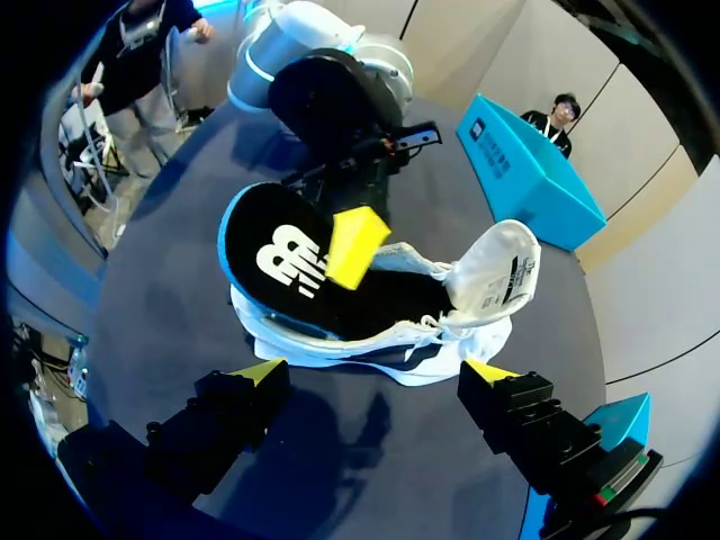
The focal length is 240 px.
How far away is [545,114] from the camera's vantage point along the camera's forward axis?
1.059 metres

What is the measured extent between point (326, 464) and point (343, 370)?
10.3 cm

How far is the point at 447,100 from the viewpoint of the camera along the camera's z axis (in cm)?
127.3

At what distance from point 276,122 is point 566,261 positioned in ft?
2.399

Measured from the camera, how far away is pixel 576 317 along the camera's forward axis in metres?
0.368

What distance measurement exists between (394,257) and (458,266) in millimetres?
52

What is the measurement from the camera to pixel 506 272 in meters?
0.143

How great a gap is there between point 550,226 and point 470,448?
434mm

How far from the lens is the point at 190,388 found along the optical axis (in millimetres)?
167

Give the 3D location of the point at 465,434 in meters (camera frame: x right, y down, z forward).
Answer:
(0.106, 0.187, 0.220)

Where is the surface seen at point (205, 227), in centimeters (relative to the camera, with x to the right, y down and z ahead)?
(-22.3, -6.4, 24.8)

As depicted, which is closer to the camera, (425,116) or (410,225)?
(410,225)

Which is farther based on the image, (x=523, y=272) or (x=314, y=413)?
(x=314, y=413)

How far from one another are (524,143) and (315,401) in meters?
0.825

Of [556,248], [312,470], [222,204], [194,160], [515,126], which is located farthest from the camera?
[515,126]

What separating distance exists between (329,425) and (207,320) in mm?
167

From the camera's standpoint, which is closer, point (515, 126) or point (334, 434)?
point (334, 434)

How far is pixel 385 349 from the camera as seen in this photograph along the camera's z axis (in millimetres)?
171

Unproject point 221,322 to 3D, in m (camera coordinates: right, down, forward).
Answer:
(-0.163, 0.048, 0.209)

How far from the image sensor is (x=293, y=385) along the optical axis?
0.205 metres

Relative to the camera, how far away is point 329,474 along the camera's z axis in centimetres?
17.0

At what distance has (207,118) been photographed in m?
0.351

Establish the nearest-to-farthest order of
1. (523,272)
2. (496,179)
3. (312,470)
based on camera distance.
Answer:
(523,272)
(312,470)
(496,179)
